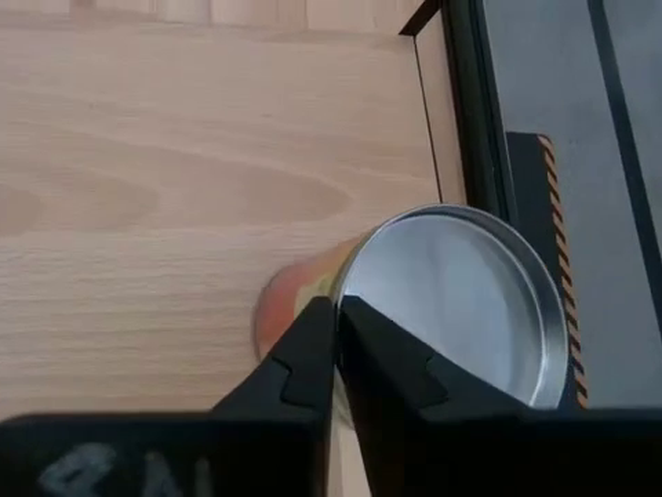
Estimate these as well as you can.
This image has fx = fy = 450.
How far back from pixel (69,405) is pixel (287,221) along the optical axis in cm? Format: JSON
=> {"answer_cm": 4.3}
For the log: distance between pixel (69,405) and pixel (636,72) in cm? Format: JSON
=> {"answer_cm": 209.8}
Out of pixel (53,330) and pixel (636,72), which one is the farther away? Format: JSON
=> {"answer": "pixel (636,72)"}
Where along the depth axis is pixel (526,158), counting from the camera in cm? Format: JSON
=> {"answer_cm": 147.5}
